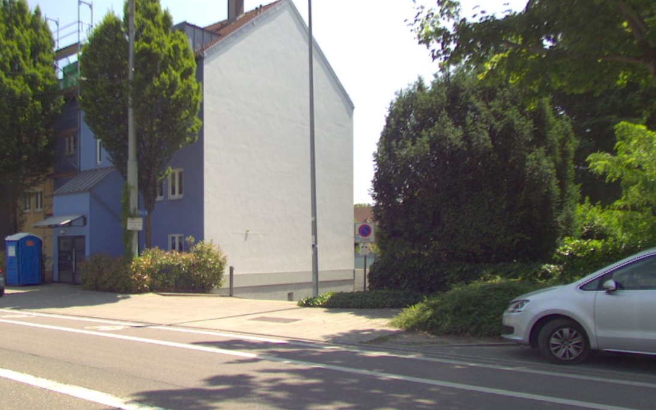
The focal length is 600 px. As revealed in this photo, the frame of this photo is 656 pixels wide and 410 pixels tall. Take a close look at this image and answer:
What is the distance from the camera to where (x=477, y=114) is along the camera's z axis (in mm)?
16213

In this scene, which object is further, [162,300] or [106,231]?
[106,231]

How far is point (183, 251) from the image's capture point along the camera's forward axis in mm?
24306

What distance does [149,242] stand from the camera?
73.8ft

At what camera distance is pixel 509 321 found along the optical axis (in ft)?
31.0

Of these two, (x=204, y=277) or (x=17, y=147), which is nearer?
(x=204, y=277)

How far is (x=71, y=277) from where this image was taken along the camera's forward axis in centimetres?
2454

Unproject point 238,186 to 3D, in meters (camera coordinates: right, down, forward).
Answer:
(-3.87, -0.76, 25.66)

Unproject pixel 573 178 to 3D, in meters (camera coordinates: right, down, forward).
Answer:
(6.53, -0.66, 17.53)

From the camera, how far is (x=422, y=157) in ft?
50.9

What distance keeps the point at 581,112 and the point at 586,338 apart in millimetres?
21054

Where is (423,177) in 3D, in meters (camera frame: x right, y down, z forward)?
(2.36, -0.67, 16.00)

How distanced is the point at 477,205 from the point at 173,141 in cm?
1090

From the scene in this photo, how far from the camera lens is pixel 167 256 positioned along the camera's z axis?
71.8 feet

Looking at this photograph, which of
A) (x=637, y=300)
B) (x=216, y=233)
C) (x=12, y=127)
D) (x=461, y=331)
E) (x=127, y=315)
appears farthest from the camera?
(x=12, y=127)

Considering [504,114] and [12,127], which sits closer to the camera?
[504,114]

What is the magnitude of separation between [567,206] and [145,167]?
45.8ft

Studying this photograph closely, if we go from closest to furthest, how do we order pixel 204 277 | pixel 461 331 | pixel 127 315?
pixel 461 331, pixel 127 315, pixel 204 277

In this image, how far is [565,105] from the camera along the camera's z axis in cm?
2817

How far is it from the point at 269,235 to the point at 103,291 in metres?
8.49

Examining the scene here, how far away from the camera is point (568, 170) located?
17.2 m

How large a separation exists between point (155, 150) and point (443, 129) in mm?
10665

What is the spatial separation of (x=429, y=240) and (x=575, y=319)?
808cm
